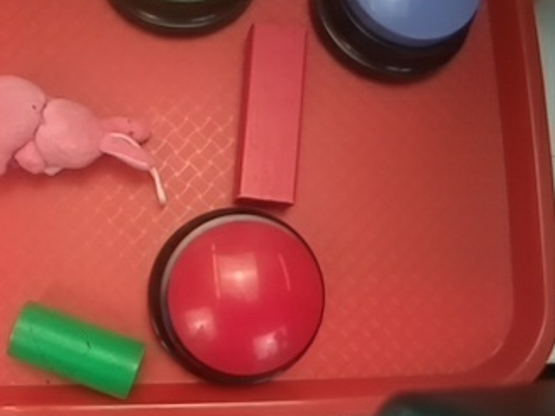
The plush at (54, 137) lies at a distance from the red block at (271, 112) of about 4.2in.
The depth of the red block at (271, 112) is 11.4in.
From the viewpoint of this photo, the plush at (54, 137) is 9.6in away.
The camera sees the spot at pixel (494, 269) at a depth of 12.5in.
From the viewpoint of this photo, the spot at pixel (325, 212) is 11.9in away.
